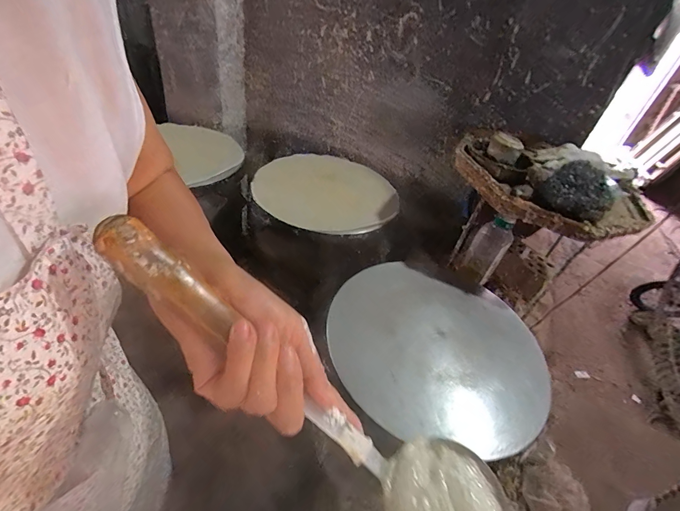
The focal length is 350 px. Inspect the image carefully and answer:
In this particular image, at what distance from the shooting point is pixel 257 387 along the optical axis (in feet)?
0.689

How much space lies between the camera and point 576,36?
76.3cm

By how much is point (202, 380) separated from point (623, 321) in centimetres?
275.8

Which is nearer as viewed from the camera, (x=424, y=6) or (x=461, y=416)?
(x=461, y=416)

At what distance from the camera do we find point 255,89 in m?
1.210

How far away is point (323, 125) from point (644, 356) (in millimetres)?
2235

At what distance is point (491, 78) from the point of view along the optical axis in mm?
876

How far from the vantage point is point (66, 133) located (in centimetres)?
19.3

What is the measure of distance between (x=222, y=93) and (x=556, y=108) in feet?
3.197

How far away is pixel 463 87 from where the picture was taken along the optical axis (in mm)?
942

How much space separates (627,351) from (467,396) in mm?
2203

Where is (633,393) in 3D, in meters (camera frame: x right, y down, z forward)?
(1.631, 0.765, 1.928)

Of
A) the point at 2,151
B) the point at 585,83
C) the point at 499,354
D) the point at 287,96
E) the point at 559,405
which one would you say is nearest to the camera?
the point at 2,151

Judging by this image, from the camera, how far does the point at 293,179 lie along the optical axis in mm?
959

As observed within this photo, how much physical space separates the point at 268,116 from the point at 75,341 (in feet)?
3.846

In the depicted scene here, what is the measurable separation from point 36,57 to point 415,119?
987 mm

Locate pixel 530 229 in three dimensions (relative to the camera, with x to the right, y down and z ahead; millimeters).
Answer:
(510, -69, 931)

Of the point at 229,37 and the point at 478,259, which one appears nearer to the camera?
the point at 478,259

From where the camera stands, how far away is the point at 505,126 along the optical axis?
0.921 m

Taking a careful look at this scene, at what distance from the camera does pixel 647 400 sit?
1860 millimetres

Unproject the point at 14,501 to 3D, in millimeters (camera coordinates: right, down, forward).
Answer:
(-208, 157, 222)

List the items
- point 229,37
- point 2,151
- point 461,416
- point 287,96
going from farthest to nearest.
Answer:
point 287,96 → point 229,37 → point 461,416 → point 2,151

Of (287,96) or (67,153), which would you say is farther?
(287,96)
